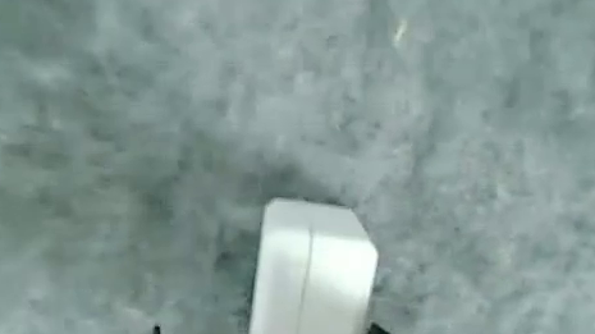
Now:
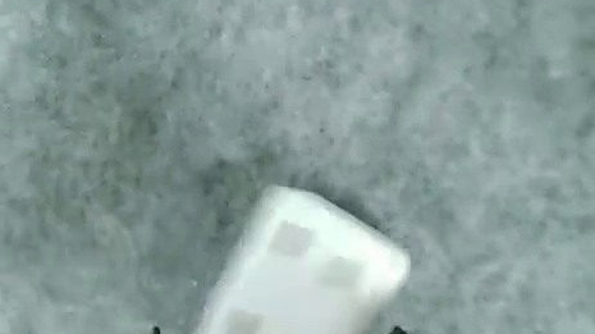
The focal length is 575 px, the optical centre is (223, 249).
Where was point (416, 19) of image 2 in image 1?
[430, 68]
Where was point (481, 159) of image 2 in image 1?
[508, 200]
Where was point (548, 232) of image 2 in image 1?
[580, 260]
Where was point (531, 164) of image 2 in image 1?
[559, 198]
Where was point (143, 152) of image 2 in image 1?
[162, 238]
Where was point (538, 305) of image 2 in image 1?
[577, 329]
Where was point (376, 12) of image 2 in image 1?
[385, 68]
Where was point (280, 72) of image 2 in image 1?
[293, 139]
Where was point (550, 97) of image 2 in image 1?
[572, 132]
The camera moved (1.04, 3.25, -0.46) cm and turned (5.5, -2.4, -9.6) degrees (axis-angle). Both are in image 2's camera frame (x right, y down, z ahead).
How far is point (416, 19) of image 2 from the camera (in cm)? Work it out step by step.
Match in image 1: (430, 68)
Lens distortion: small
With the camera's turn undone = (430, 68) rotated by (-5.5, 2.4, 9.6) degrees = (475, 163)
Shift in y = 163 - 19 = 144 px
Pixels from centre = 163 - 249 = -86 px
Depth = (focal length * move down - pixels from centre * move ahead) / shift = (575 * 3.25 - (-86) * (-0.46)) / 144 = (1868.75 - 39.56) / 144 = 1829.19 / 144 = 12.7 cm
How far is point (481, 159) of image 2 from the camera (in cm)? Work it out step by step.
Match in image 1: (508, 200)
Lens distortion: small
With the camera's turn undone = (508, 200) rotated by (-5.5, 2.4, 9.6) degrees = (538, 306)
Shift in y = 306 - 159 = 147 px
Pixels from centre = 306 - 249 = 57 px
Depth = (focal length * move down - pixels from centre * move ahead) / shift = (575 * 3.25 - 57 * (-0.46)) / 147 = (1868.75 - (-26.22)) / 147 = 1894.97 / 147 = 12.9 cm
